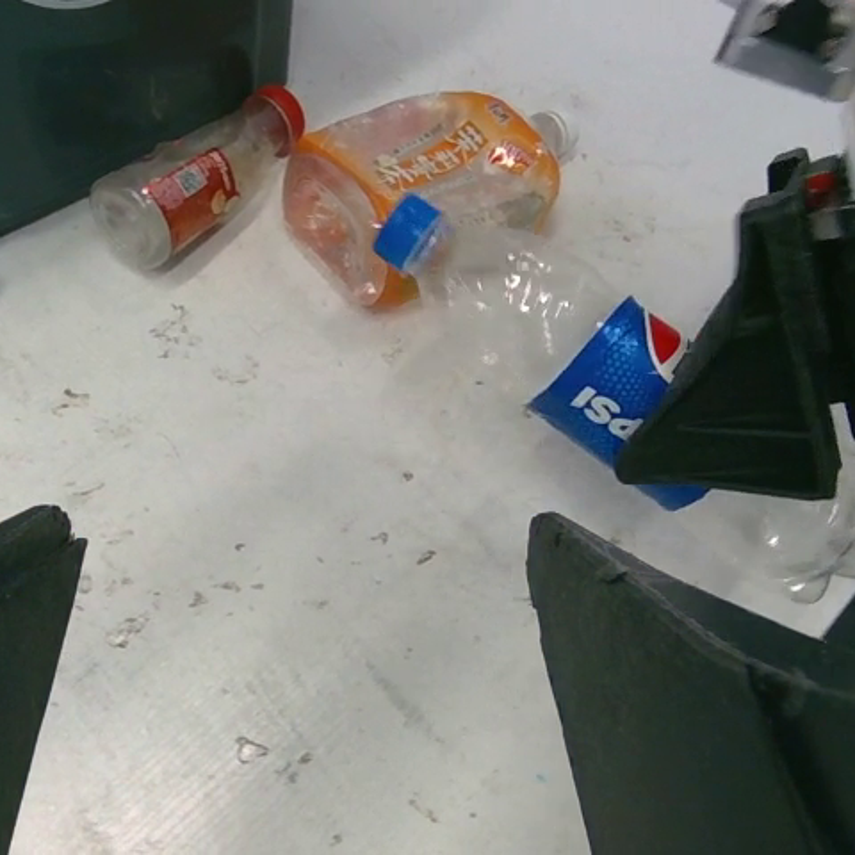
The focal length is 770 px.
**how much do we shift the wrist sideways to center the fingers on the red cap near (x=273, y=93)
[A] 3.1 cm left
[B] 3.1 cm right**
A

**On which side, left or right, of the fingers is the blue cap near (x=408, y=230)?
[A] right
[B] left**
A

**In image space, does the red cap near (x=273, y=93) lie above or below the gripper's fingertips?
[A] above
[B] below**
A

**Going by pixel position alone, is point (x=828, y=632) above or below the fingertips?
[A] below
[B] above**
A

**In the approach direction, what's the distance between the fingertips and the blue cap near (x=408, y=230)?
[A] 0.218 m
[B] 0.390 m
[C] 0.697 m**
A

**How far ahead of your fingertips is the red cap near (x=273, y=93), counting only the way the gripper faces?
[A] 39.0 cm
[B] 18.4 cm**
A

